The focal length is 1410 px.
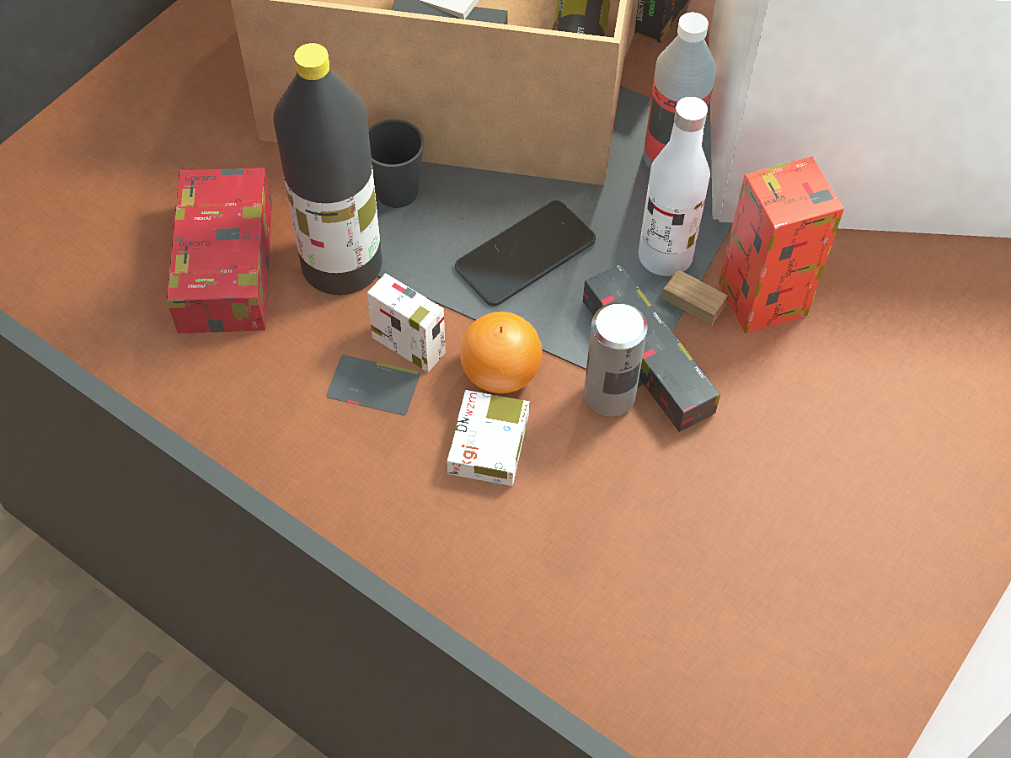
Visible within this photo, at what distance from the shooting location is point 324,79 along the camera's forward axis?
4.183 ft

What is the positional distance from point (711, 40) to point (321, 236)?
56.8 cm

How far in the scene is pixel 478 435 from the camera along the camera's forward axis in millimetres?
1386

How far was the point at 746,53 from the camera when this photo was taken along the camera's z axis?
136.3 cm

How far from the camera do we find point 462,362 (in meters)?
1.41

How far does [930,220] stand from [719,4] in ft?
1.14

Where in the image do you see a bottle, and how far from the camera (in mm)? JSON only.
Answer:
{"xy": [328, 176], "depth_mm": 1340}

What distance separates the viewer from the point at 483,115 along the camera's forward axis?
1.52 metres

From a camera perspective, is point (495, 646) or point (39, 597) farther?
point (39, 597)

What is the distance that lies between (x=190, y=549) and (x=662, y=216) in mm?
603

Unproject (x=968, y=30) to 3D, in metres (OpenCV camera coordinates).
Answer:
(0.429, -0.323, 1.303)

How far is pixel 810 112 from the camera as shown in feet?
4.62

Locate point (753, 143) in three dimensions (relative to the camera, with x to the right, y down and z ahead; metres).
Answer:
(0.256, -0.243, 1.451)

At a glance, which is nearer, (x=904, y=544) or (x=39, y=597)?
(x=904, y=544)

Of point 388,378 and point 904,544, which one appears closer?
point 904,544

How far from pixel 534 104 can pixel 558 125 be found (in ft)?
0.13

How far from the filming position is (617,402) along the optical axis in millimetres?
1400

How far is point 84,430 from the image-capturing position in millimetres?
1394
